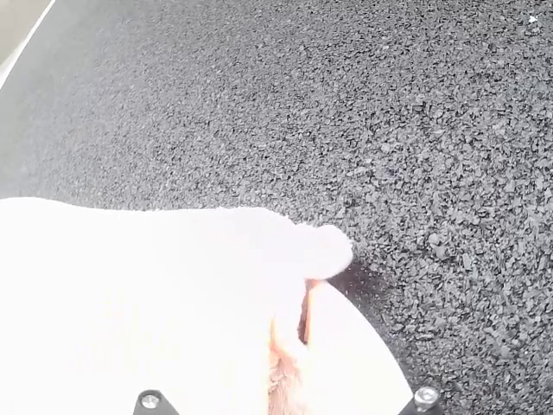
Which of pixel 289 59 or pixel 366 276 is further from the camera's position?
pixel 289 59

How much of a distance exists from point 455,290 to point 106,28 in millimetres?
340

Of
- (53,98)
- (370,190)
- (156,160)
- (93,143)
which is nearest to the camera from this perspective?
(370,190)

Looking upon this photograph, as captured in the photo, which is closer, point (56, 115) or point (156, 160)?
point (156, 160)

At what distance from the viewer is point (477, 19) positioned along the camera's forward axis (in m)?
0.12

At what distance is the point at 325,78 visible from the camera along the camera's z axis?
5.82 inches

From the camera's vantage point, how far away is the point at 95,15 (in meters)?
0.38

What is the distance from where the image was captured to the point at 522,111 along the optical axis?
10.1 cm

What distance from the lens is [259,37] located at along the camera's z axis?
182 millimetres

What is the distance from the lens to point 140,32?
0.27 meters

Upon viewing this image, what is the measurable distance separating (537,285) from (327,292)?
4.8 centimetres

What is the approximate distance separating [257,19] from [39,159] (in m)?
0.20

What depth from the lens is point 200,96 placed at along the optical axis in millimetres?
188

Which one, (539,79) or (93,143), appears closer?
(539,79)

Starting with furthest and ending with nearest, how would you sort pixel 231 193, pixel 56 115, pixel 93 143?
pixel 56 115 → pixel 93 143 → pixel 231 193

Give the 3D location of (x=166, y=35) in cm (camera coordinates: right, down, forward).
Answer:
(-6.5, -10.1, 24.2)

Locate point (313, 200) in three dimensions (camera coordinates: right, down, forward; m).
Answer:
(0.008, -0.004, 0.129)

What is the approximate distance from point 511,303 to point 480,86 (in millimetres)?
58

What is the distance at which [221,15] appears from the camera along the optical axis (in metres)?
0.21

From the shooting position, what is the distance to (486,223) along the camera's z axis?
9.7 cm

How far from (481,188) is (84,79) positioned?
29.0 cm

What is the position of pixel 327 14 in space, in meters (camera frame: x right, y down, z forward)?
(0.016, -0.075, 0.163)

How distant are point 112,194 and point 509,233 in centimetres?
16.4
